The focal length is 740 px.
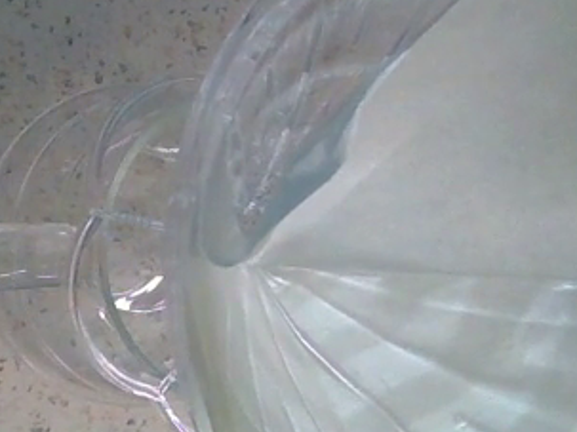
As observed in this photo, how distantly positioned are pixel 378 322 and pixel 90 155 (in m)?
0.139

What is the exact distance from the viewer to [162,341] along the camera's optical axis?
267 millimetres

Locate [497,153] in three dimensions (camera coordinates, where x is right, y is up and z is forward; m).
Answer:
(0.038, 0.012, 0.140)

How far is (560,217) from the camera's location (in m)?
0.145

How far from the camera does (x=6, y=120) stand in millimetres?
241

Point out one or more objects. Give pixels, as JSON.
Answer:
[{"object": "glass dripper", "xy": [280, 78]}]

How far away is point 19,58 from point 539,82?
178 millimetres

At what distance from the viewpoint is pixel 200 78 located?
10.88 inches

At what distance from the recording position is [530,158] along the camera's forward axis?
0.140 m

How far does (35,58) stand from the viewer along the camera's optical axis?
0.246 metres

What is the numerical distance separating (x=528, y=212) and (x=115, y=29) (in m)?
0.171

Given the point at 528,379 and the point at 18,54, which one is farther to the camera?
the point at 18,54

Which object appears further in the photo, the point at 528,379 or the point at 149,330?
the point at 149,330

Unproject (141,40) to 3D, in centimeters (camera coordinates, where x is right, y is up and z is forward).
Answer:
(-5.4, 6.4, 26.6)

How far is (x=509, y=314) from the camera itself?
0.502 ft

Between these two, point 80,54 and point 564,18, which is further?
point 80,54

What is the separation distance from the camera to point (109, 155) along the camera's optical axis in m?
0.258
